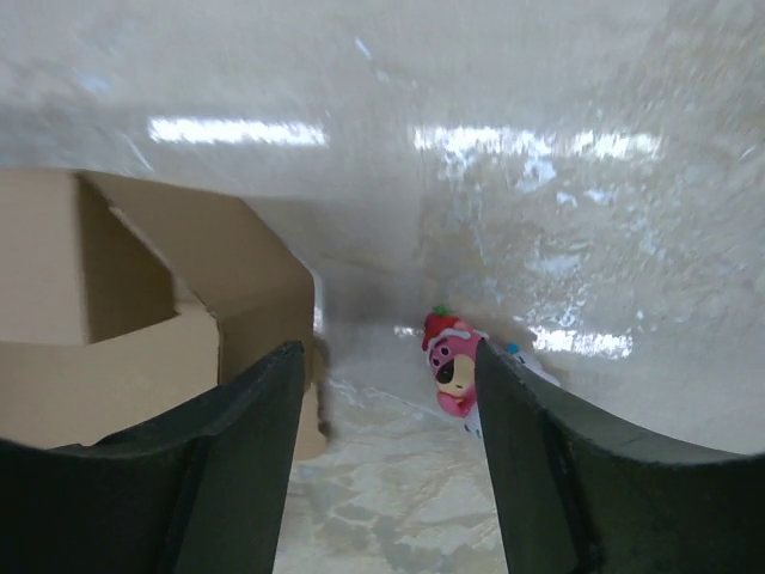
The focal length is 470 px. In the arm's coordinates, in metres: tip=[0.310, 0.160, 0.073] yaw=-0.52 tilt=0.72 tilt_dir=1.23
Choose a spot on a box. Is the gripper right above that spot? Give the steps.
Box: at (69, 329)
Where the gripper would land: (412, 309)
Offset right in the picture ≈ -0.087 m
Offset up in the picture ≈ 0.010 m (measured in the arm's xy plane; from this camera angle, the point appears below the landing spot)
Picture right, in the arm's axes = (cos(yaw), sin(yaw)) = (cos(-0.52), sin(-0.52)) = (0.868, -0.497)
Picture up, in the arm's axes = (-sin(yaw), cos(yaw)) = (0.497, 0.868)
Move = offset right · picture right + offset up · picture up = -0.087 · (0.868, -0.497) + 0.010 · (0.497, 0.868) = (-0.071, 0.052) m
Target = tip + move = (0.310, 0.160) + (-0.071, 0.052) = (0.239, 0.212) m
Length of the move = √((-0.071)² + 0.052²) = 0.088 m
Lined up (within 0.02 m)? 0.088 ≥ 0.02, so no
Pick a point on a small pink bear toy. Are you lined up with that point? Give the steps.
Small pink bear toy: at (450, 341)
Where the gripper would land: (412, 309)
Offset right in the picture ≈ 0.018 m
Offset up in the picture ≈ -0.009 m
Picture right, in the arm's axes = (cos(yaw), sin(yaw)) = (cos(-0.52), sin(-0.52)) = (0.868, -0.497)
Picture up, in the arm's axes = (-sin(yaw), cos(yaw)) = (0.497, 0.868)
Move = offset right · picture right + offset up · picture up = 0.018 · (0.868, -0.497) + (-0.009) · (0.497, 0.868) = (0.011, -0.017) m
Target = tip + move = (0.310, 0.160) + (0.011, -0.017) = (0.321, 0.143) m
Length of the move = √(0.011² + (-0.017)²) = 0.02025 m
Lined up (within 0.02 m)? 0.02025 ≥ 0.02, so no
